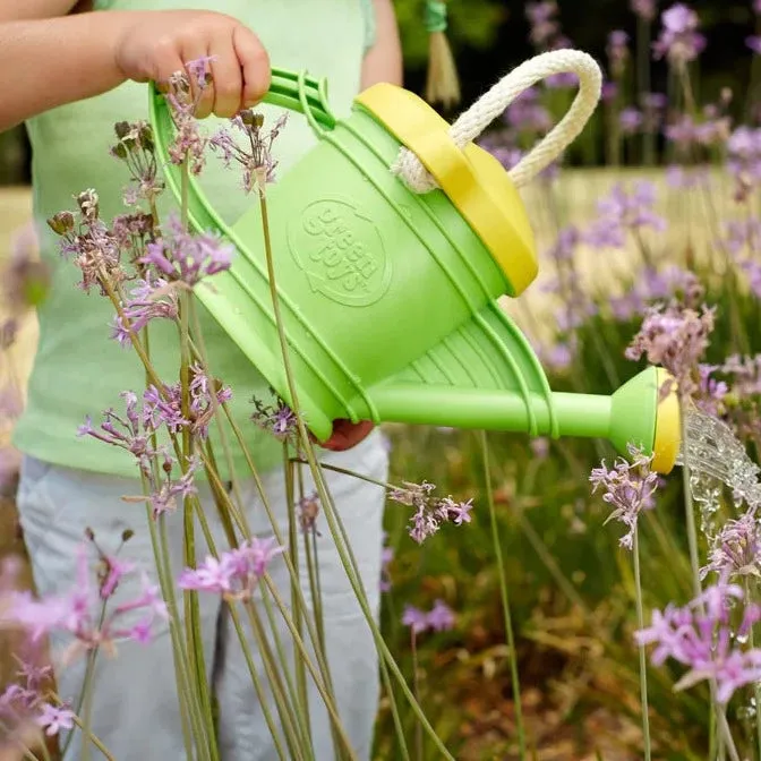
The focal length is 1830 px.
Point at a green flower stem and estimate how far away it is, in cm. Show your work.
Location: (323, 488)
Edge pixels: (259, 194), (445, 755)
Size in pixels = sqrt((445 - 259)**2 + (755 - 194)**2) = 591 px
True size ~ 23.4 cm
Distance = focal length * true size / size in pixels = 1830 * 23.4 / 591 = 72.5 cm
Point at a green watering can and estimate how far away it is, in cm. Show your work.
Location: (409, 268)
Edge pixels: (155, 92), (667, 468)
Size in pixels = sqrt((667 - 155)**2 + (468 - 92)**2) = 635 px
True size ~ 27.4 cm
Distance = focal length * true size / size in pixels = 1830 * 27.4 / 635 = 79.0 cm
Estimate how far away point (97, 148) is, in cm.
93.7
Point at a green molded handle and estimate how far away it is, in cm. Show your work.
Location: (278, 95)
Edge pixels: (164, 177), (325, 82)
Size in pixels = sqrt((325 - 164)**2 + (177 - 82)**2) = 187 px
True size ~ 8.2 cm
Distance = focal length * true size / size in pixels = 1830 * 8.2 / 187 = 80.2 cm
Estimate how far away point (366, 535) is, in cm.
104.3
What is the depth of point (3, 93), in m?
0.825
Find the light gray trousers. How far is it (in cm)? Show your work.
Location: (151, 665)
Edge pixels: (35, 576), (372, 638)
Size in pixels = sqrt((372 - 35)**2 + (638 - 576)**2) = 343 px
True size ~ 18.9 cm
Distance = focal length * true size / size in pixels = 1830 * 18.9 / 343 = 100.8 cm
